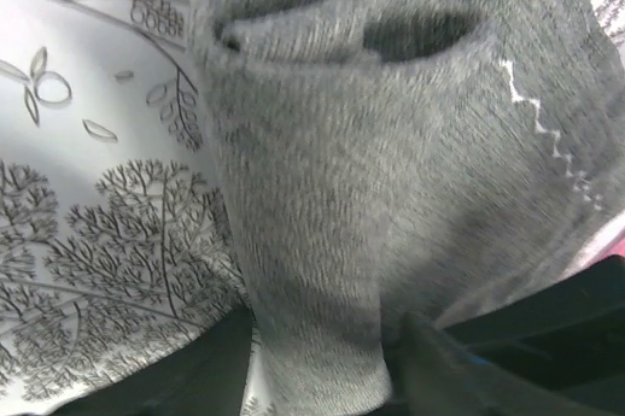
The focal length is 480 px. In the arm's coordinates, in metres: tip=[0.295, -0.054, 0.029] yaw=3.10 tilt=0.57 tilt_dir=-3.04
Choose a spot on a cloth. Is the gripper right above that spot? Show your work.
Cloth: pixel (450, 162)
Spot straight below the gripper: (325, 320)
Offset right in the picture ≈ 0.052 m
Offset up in the picture ≈ 0.035 m
Picture right, in the arm's axes = (cos(yaw), sin(yaw)) = (cos(3.10), sin(3.10)) = (-0.999, 0.042)
Picture up, in the arm's axes = (-sin(yaw), cos(yaw)) = (-0.042, -0.999)
Move = offset right × picture right + offset up × picture up = 0.052 × (-0.999, 0.042) + 0.035 × (-0.042, -0.999) = (-0.053, -0.033) m
New position = tip + move = (0.295, -0.054) + (-0.053, -0.033) = (0.242, -0.087) m
Distance to move = √((-0.053)² + (-0.033)²) = 0.062 m
Lined up (within 0.02 m)? 0.062 ≥ 0.02, so no
